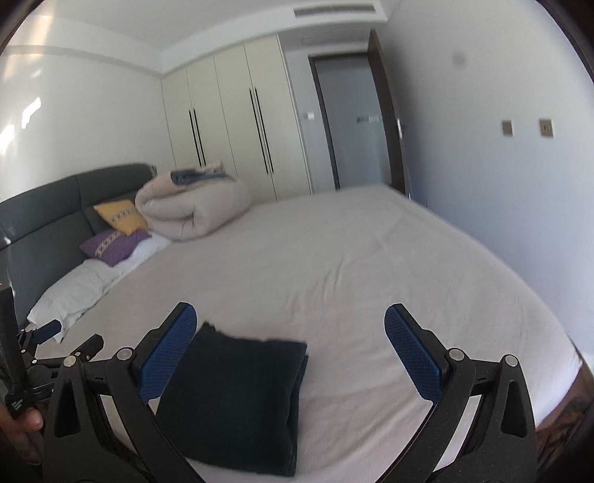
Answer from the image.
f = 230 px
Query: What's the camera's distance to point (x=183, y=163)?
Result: ~3.07 metres
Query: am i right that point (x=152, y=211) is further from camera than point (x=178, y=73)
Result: no
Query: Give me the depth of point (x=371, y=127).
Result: ~3.29 metres
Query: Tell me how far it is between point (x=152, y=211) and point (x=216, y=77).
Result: ~2.40 metres
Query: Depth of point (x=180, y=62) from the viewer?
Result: ~2.39 metres
